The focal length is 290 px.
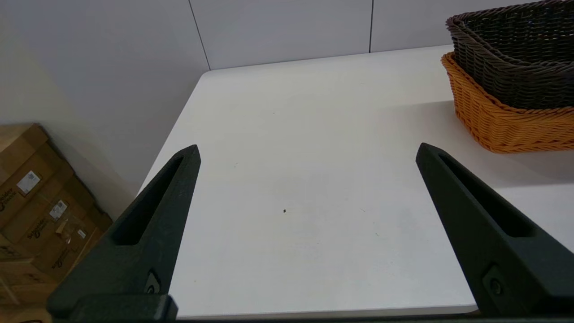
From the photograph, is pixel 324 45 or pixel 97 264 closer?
pixel 97 264

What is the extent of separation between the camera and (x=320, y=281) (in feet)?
0.973

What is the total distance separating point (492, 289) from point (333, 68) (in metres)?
0.621

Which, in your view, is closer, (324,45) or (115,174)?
(324,45)

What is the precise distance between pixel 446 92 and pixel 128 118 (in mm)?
797

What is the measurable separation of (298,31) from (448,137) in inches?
15.75

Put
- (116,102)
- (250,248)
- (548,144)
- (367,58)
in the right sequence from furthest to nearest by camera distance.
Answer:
(116,102), (367,58), (548,144), (250,248)

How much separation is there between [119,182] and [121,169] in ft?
0.234

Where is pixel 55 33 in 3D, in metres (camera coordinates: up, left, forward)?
(0.301, 0.541, 0.657)

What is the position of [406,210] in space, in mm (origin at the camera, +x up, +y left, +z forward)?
(-55, -141, 351)

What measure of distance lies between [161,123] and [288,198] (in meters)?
0.594

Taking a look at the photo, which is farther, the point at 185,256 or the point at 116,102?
the point at 116,102

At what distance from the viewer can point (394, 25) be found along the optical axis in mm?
645

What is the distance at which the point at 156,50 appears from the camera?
2.224 ft

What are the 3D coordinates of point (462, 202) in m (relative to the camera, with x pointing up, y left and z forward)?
(-0.012, -0.054, 0.091)

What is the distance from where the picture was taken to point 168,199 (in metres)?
0.089

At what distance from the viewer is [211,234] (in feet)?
1.160

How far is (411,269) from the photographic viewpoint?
11.63 inches

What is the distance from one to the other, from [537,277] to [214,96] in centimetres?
60.8

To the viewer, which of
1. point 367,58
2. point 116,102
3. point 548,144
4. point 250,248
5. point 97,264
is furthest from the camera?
point 116,102

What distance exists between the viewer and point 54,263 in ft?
2.979

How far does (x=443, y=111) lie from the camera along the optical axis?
1.604ft

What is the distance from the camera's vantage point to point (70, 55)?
0.689 m
